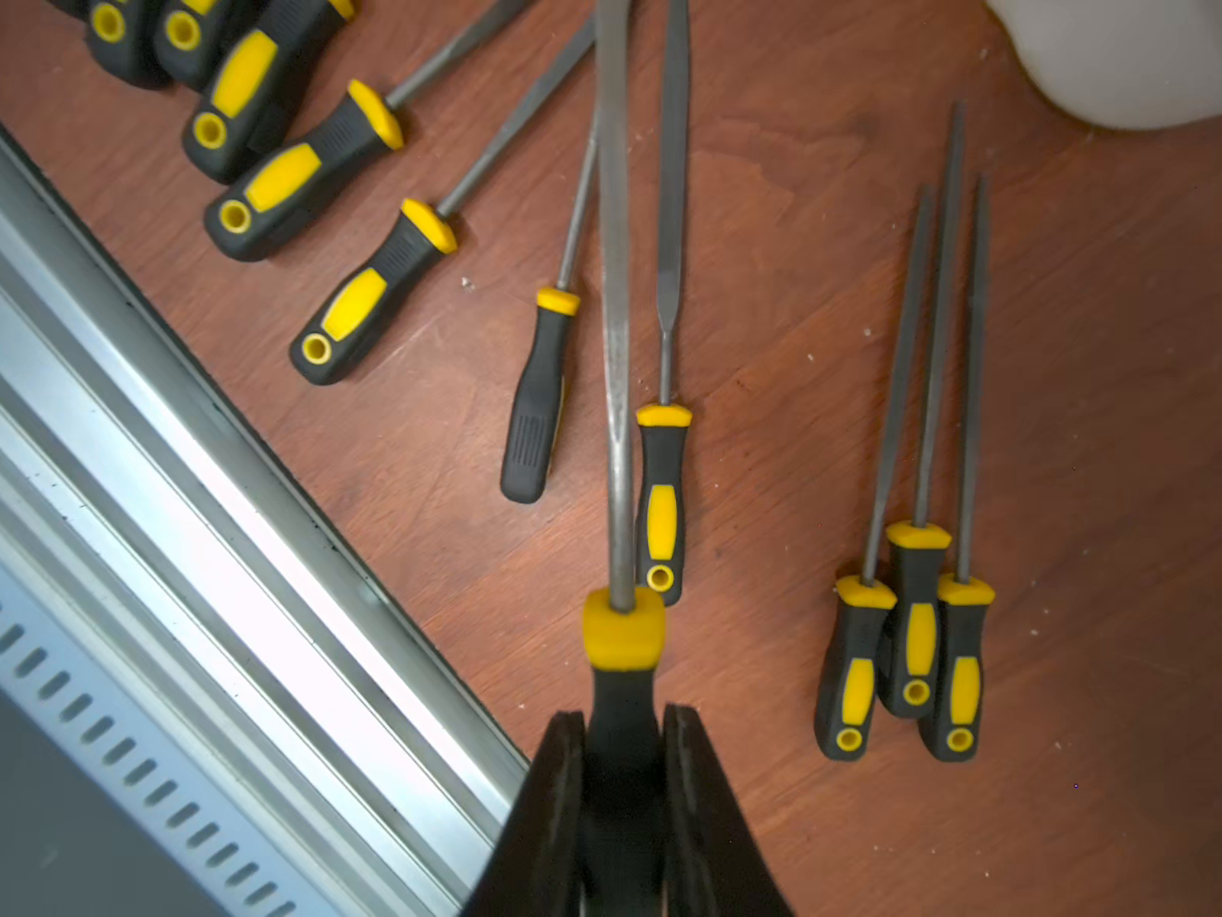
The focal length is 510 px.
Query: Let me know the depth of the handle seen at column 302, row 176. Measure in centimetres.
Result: Approximately 14.1 cm
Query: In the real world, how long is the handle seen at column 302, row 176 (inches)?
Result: Approximately 2.3 in
